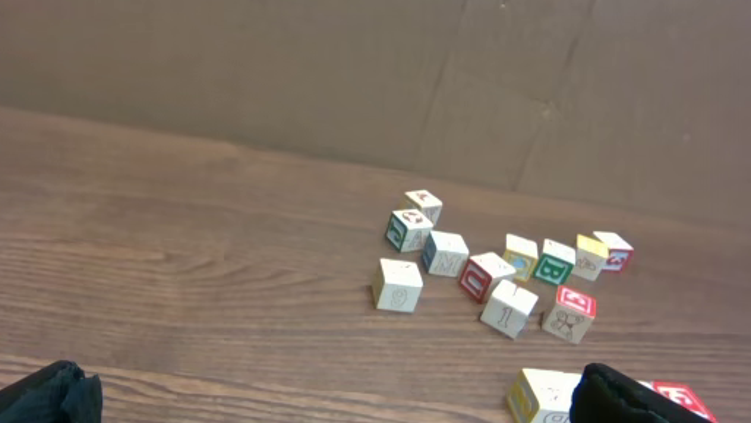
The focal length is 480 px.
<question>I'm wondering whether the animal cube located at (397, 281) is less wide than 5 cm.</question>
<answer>yep</answer>
